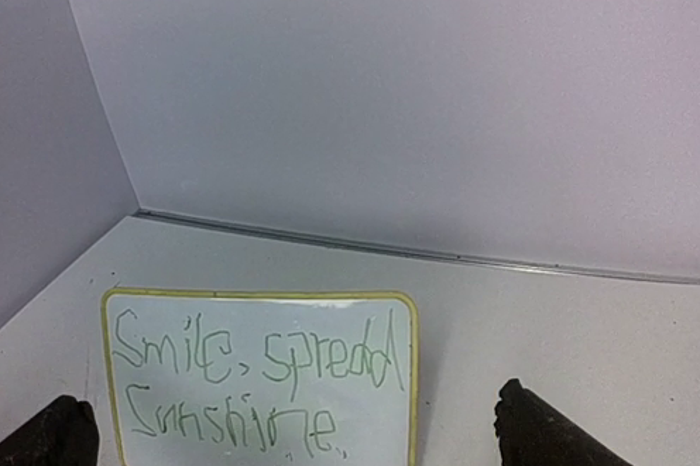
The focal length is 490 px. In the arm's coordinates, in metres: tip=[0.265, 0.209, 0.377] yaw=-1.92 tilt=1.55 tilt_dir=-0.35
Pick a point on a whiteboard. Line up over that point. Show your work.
Whiteboard: pixel (371, 451)
Where the gripper would land: below the picture
Error right in the picture ~ 0.007 m
Error up in the picture ~ 0.167 m
Picture right, in the arm's axes = (cos(yaw), sin(yaw)) = (cos(-1.92), sin(-1.92)) = (-0.342, -0.940)
Picture up, in the arm's axes = (-sin(yaw), cos(yaw)) = (0.940, -0.342)
Move = error right * picture right + error up * picture up = 0.007 * (-0.342, -0.940) + 0.167 * (0.940, -0.342) = (0.155, -0.064) m
Target = tip + move = (0.265, 0.209) + (0.155, -0.064) = (0.420, 0.145) m
Length of the move = sqrt(0.155**2 + (-0.064)**2) = 0.168 m
Lined up to begin with (within 0.02 m)? 0.168 >= 0.02, so no
